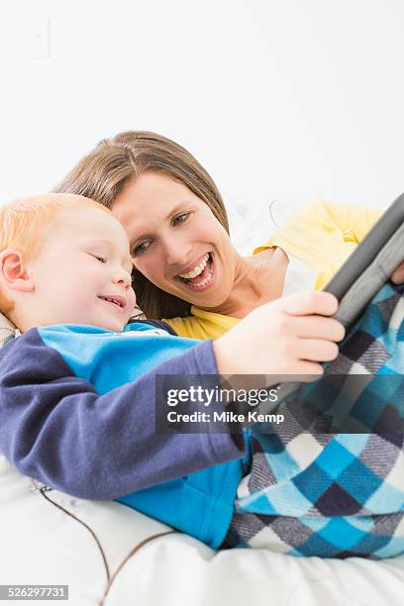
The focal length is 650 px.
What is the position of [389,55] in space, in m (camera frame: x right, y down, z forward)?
(0.59, -0.77, 2.04)

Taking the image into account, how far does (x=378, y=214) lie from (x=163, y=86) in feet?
3.47

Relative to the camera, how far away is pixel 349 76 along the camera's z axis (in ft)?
6.81

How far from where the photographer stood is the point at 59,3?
7.43 feet

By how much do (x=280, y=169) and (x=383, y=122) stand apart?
0.36m

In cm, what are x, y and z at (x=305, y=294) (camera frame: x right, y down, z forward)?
(9, -1, 57)

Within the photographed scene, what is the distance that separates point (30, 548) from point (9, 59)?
2.08 meters

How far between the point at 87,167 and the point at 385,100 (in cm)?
118

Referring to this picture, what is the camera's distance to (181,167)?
1.35 meters

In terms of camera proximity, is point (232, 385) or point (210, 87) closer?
point (232, 385)

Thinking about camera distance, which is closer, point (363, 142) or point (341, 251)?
point (341, 251)

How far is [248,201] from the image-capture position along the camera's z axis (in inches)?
67.9

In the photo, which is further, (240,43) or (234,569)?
(240,43)

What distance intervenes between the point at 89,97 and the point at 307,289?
1389 mm

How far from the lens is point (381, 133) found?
209 centimetres

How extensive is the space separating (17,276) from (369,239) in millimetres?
508

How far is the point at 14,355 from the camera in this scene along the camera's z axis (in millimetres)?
737

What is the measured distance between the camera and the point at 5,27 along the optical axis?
7.60 ft

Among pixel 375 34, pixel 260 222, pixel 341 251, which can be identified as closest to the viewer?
pixel 341 251

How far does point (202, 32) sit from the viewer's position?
2.18m

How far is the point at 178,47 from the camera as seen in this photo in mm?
2195

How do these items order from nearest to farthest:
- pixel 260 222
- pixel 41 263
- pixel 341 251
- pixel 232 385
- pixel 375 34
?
1. pixel 232 385
2. pixel 41 263
3. pixel 341 251
4. pixel 260 222
5. pixel 375 34

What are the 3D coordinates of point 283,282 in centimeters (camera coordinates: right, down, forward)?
(17, -4, 133)
